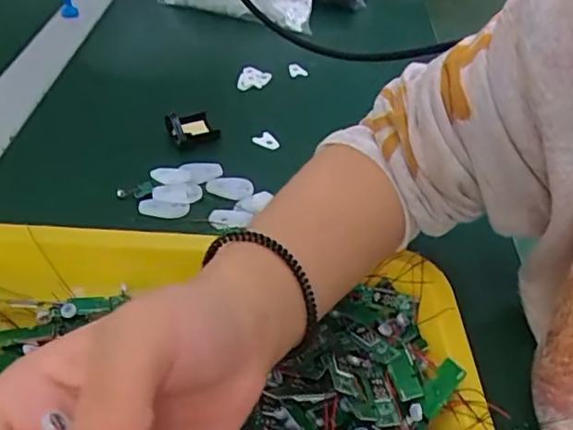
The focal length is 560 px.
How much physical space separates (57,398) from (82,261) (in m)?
0.190

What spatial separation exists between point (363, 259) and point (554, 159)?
112 millimetres

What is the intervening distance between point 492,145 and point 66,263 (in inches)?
9.75

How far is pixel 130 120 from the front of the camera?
536 millimetres

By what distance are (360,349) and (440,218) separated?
0.292 feet

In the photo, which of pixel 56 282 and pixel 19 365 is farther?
pixel 56 282

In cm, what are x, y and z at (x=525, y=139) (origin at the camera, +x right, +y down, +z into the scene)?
(11.0, -3.5, 25.9)

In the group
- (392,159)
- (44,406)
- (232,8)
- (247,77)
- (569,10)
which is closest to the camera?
(44,406)

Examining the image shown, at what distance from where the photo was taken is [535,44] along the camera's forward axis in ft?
0.789

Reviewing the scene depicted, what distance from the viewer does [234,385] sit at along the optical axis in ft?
0.621

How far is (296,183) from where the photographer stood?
0.999 feet

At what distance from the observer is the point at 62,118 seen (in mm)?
502

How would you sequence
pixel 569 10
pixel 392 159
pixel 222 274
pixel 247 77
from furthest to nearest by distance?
pixel 247 77 > pixel 392 159 > pixel 569 10 > pixel 222 274

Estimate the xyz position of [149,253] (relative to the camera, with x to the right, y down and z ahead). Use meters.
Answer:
(-0.084, 0.024, 0.345)

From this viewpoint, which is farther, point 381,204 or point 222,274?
point 381,204

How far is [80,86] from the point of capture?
1.685 feet

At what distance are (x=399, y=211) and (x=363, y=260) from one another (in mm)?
35

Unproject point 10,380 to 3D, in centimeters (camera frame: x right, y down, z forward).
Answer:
(-7.7, 4.6, 15.8)

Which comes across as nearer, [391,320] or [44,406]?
[44,406]

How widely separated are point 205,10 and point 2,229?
0.458 meters

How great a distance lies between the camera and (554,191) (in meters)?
0.253

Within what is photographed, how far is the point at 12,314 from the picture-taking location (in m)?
0.328

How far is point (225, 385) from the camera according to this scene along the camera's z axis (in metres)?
0.185
